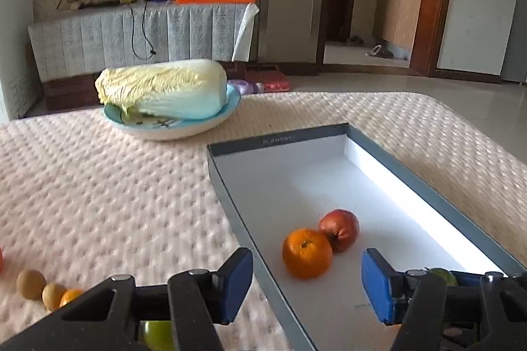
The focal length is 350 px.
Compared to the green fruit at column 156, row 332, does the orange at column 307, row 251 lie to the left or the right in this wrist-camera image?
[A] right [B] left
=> [A] right
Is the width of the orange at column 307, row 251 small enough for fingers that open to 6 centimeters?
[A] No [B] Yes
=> [B] Yes
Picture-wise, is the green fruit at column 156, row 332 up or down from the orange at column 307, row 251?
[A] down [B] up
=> [A] down
